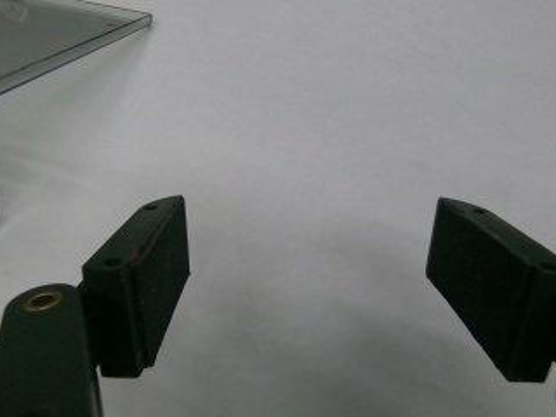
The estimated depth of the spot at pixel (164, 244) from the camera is 3.2 in.
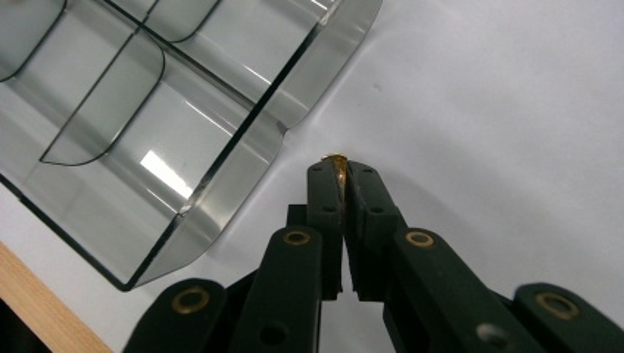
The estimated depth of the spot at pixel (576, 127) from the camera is 4.6 in.
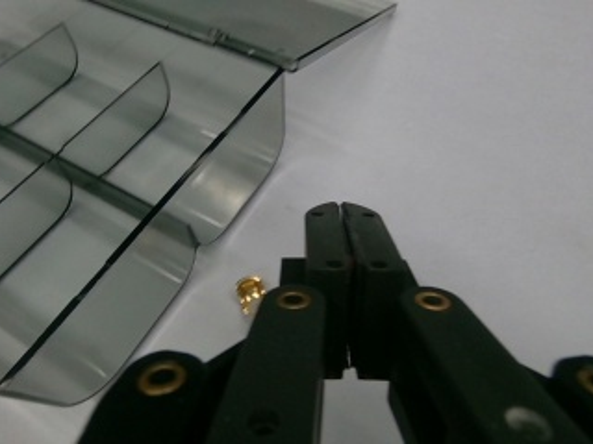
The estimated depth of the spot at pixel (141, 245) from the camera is 4.3 in.
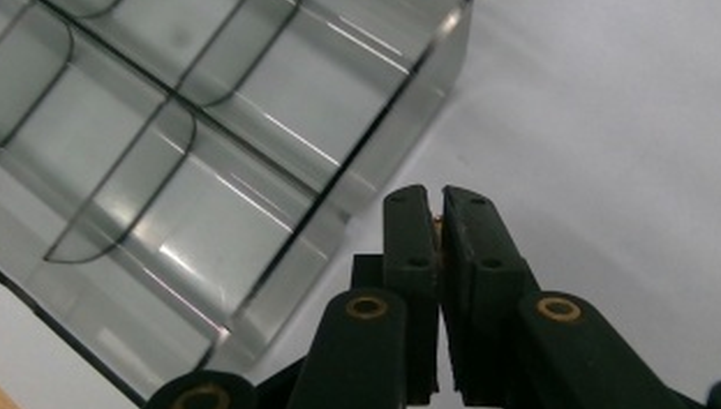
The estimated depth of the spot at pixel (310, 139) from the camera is 6.4 in.
